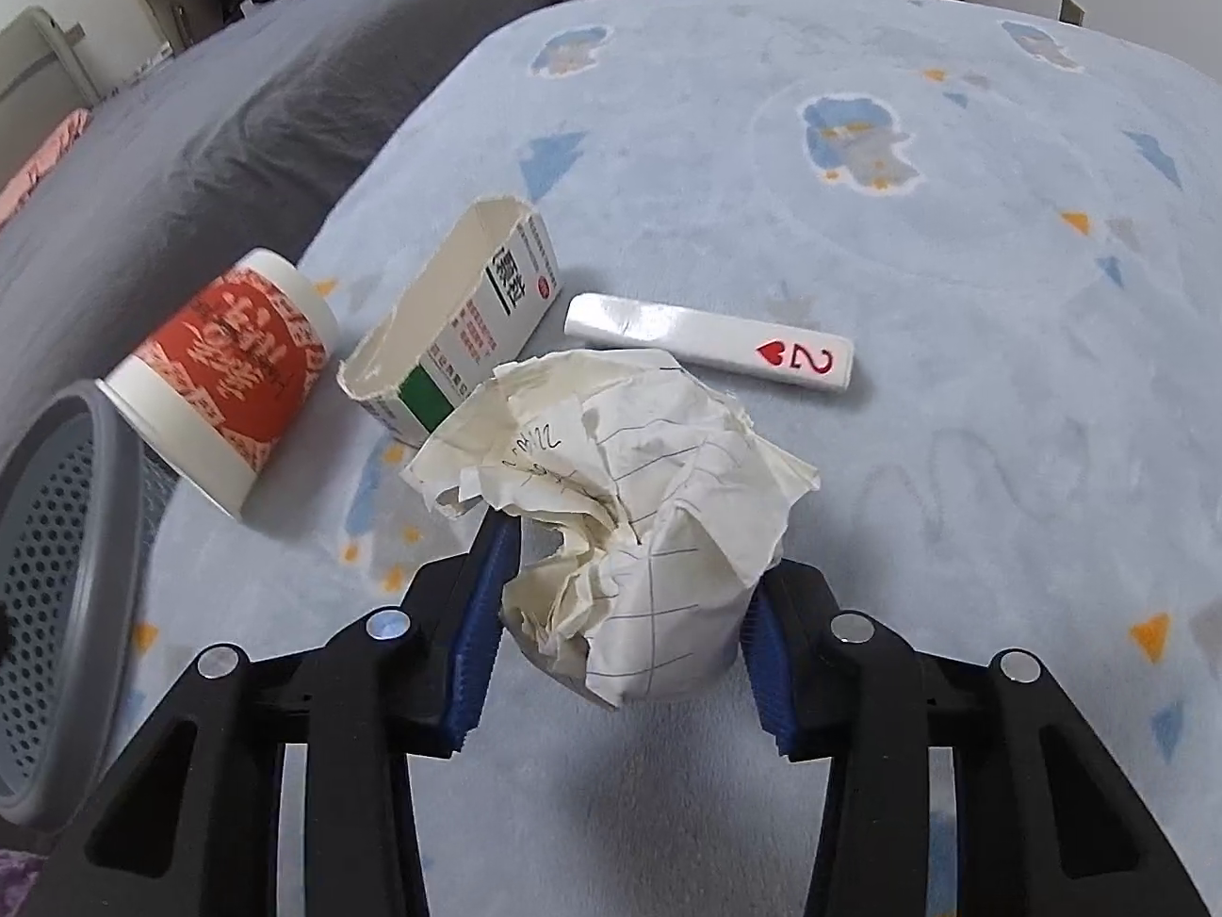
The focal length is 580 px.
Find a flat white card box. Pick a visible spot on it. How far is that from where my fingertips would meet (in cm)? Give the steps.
Where the fingertips would meet: pixel (623, 544), depth ≈ 12.9 cm
Flat white card box: pixel (710, 345), depth ≈ 17.0 cm
Ahead = object depth − fingertip depth = 17.0 − 12.9 = 4.1 cm
Right of the fingertips ≈ 2.6 cm
Down from the fingertips ≈ -4.8 cm
Straight-line distance = √(ahead² + right² + down²) = √(4.1² + 2.6² + (-4.8)²) = 6.8 cm
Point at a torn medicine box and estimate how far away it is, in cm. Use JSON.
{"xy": [465, 326], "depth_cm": 16.8}
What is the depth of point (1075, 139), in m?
0.216
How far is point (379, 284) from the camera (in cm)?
23.6
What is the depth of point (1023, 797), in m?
0.041
